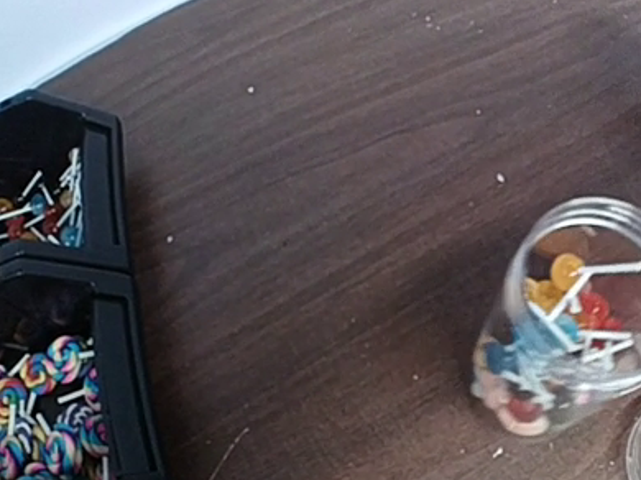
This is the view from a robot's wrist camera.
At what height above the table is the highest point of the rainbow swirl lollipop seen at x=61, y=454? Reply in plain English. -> It reaches 3.3 centimeters.
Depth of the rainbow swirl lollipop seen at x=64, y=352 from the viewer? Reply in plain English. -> Approximately 27.8 centimeters.
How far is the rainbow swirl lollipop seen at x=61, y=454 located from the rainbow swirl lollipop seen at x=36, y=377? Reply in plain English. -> Around 6.2 centimeters, point to point.
